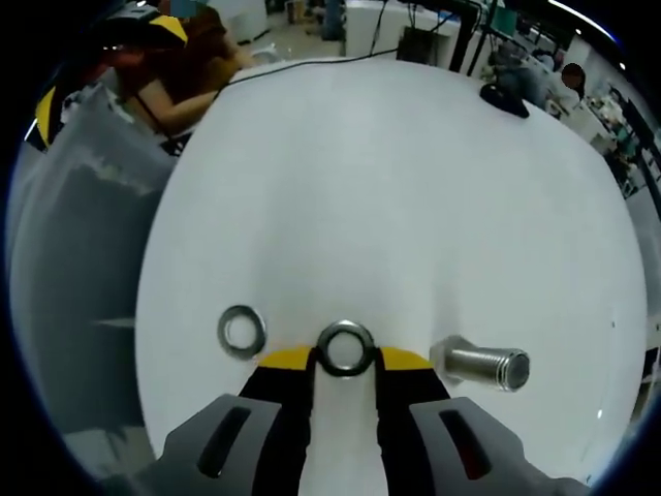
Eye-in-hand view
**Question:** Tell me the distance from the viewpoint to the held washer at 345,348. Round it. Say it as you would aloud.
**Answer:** twelve centimetres

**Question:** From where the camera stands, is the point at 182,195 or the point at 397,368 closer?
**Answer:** the point at 397,368

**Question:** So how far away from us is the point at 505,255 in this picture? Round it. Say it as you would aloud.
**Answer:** fourteen centimetres

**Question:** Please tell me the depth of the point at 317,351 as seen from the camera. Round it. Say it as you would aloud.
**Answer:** twelve centimetres

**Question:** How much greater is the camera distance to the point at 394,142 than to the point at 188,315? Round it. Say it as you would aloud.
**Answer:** five centimetres

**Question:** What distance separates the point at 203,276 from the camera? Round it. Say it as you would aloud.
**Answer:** fourteen centimetres

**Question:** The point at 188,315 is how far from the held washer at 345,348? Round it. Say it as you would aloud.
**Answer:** eleven centimetres

